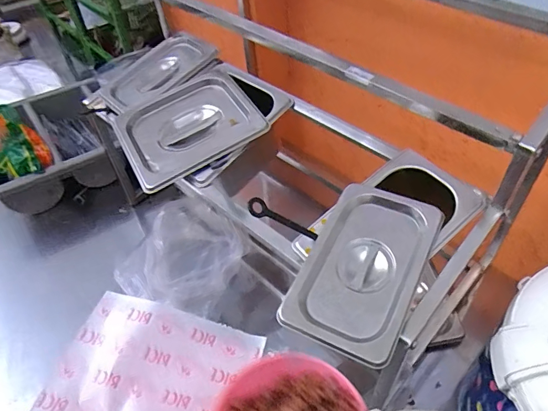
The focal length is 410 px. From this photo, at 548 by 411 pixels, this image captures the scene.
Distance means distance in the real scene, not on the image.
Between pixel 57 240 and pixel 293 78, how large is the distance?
1.819 feet

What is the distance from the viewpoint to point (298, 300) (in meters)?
0.383

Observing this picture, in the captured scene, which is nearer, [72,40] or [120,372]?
[120,372]

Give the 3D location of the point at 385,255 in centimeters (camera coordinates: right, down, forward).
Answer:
(11.1, 4.9, 40.0)

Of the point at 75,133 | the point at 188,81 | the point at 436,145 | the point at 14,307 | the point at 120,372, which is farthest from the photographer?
the point at 75,133

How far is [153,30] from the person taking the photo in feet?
3.611

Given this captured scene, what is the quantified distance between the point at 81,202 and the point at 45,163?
3.93 inches

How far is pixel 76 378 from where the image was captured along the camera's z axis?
54.8cm

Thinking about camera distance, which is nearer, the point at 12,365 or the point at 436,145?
the point at 436,145

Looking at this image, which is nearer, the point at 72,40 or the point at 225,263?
the point at 225,263

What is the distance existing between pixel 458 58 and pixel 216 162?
1.563 feet

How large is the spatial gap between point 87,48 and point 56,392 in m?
0.995

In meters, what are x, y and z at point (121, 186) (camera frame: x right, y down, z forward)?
(-0.295, -0.036, 0.835)

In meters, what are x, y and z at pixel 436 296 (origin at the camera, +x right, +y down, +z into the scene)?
(0.153, 0.085, 0.375)

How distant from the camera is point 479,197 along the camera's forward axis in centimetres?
40.8

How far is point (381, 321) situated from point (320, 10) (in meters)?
0.580

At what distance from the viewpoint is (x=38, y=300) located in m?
0.837

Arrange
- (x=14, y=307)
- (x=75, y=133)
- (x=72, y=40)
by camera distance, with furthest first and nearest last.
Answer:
(x=72, y=40)
(x=75, y=133)
(x=14, y=307)

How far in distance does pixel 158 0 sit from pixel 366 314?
570 mm

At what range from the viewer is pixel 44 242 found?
2.690 ft

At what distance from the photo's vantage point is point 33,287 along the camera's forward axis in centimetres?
83.1

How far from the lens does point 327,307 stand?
38.5cm

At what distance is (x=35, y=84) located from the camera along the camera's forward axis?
1.116 m
